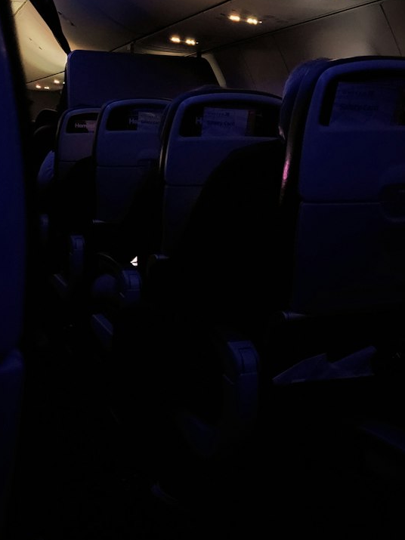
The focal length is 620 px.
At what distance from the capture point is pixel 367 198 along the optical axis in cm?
166

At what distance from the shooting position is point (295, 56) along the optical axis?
833 cm

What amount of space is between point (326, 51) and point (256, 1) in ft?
4.83

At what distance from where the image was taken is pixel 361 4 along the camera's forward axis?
6.27 meters

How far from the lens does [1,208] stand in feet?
2.33

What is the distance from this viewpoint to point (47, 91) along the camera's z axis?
1794cm

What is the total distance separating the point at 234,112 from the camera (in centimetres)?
248

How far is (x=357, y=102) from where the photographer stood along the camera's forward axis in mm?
1657

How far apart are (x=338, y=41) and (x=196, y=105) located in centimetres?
561

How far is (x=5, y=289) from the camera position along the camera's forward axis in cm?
74

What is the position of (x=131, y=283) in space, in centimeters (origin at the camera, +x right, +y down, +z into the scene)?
(-29, 5, 265)

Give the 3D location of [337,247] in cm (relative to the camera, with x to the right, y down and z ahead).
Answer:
(37, -7, 170)

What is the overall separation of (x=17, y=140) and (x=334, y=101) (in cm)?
114

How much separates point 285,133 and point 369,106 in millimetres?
244

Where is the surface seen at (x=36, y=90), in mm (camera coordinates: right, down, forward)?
(-4852, -5274, 17874)

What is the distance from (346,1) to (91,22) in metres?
5.63

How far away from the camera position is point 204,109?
2408mm
